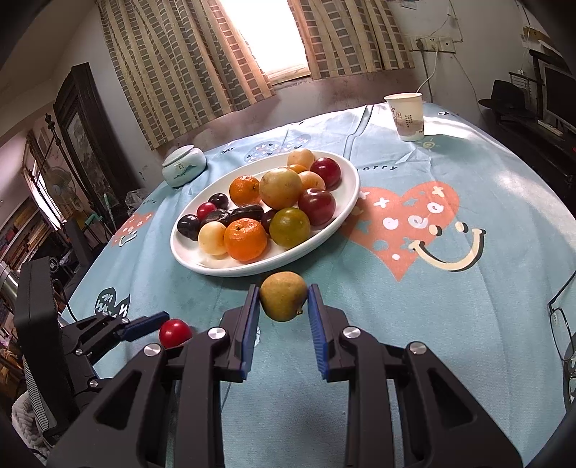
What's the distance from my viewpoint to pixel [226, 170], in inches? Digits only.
20.0
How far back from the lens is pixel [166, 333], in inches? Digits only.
6.3
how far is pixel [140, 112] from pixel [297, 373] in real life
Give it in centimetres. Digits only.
153.7
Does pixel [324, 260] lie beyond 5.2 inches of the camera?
Yes.
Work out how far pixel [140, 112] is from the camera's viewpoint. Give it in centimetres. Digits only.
101.0
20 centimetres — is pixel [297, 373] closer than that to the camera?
Yes.
